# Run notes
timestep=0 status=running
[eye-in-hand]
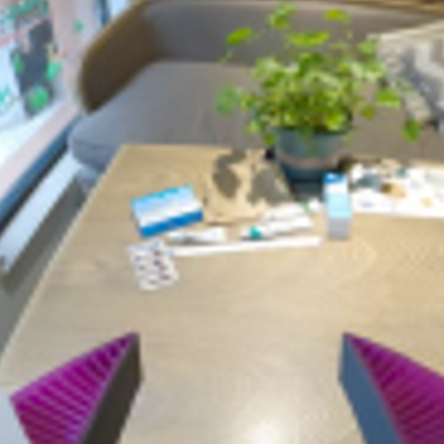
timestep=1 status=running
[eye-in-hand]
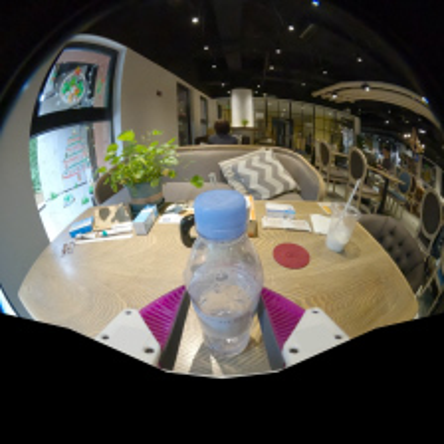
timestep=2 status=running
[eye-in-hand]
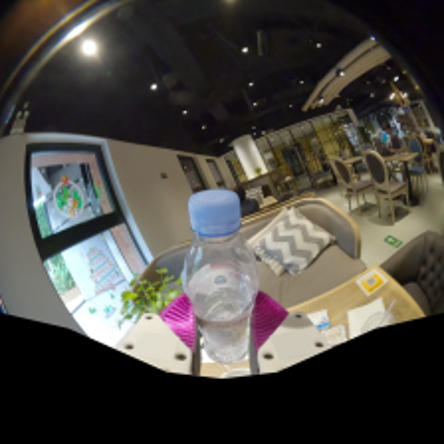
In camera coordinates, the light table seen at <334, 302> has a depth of 0.419 m.
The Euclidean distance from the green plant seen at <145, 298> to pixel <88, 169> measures 1.751 m.
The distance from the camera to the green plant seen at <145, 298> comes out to 0.493 m.
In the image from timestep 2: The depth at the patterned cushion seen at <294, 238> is 1.094 m.
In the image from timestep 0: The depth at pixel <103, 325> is 0.549 m.
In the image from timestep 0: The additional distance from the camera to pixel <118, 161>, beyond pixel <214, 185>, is 0.136 m.
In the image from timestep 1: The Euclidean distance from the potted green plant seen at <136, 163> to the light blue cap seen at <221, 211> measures 0.504 m.
